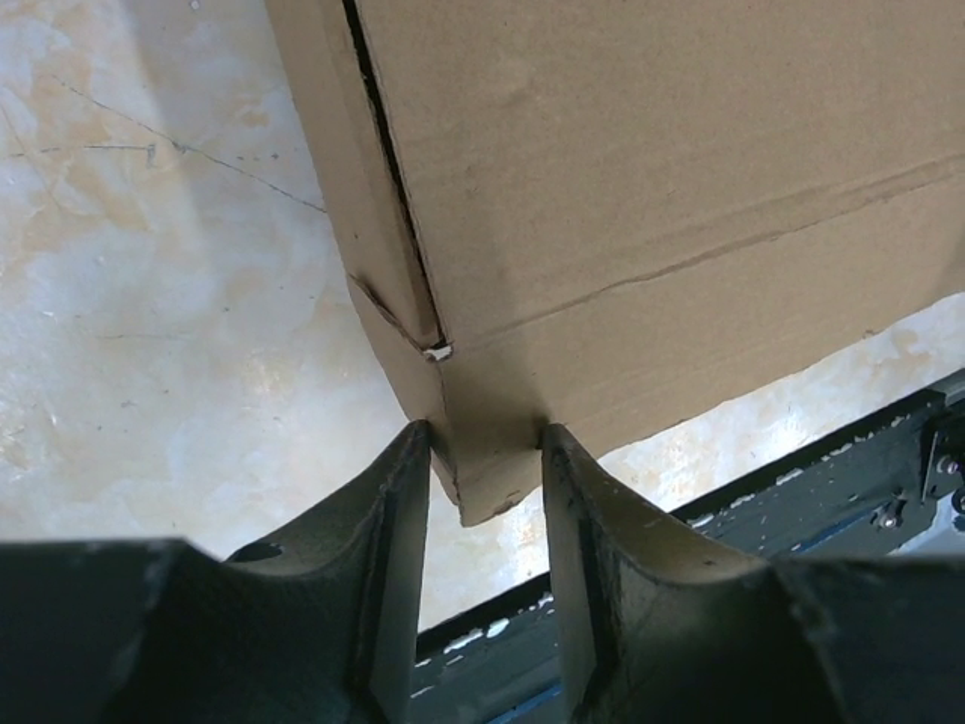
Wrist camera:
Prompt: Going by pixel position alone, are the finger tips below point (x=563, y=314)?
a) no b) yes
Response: b

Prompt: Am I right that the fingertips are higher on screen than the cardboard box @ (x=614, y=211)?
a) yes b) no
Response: b

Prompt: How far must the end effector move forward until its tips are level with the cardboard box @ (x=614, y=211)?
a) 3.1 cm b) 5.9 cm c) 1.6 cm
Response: a

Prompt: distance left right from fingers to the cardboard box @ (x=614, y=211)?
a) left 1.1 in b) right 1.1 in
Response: b

